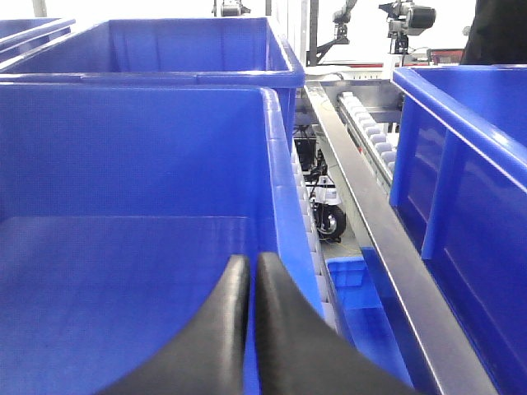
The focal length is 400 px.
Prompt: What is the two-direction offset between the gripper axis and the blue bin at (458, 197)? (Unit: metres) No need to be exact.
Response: Move the gripper 0.18m to the right and 0.07m down.

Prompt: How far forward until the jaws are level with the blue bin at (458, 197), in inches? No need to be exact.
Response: About 9in, forward only.

